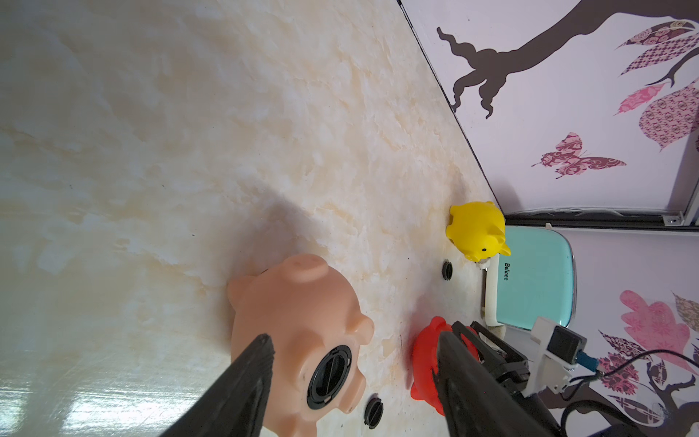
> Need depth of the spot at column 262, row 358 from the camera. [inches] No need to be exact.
The depth is 3 inches.
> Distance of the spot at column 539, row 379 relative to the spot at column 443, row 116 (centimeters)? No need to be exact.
That's roughly 45 centimeters.
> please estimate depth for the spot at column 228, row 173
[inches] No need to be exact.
The camera is 9 inches from the spot at column 228, row 173.
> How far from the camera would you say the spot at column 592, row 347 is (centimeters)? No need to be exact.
Maybe 67 centimeters.
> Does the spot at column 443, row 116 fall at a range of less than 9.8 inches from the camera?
no
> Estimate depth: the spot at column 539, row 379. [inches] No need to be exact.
12 inches or so.
